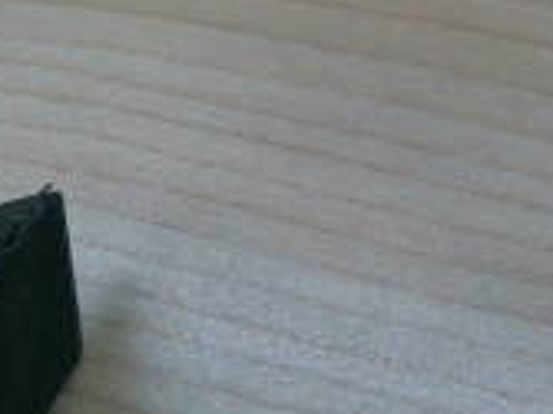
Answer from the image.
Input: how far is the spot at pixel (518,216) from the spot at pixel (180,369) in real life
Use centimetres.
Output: 5.2
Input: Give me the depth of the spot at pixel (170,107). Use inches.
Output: 4.6
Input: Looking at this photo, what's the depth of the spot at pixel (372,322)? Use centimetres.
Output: 9.8
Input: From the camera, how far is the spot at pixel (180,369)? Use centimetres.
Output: 9.9
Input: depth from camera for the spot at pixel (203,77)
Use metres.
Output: 0.117
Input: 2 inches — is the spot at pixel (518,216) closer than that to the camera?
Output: no
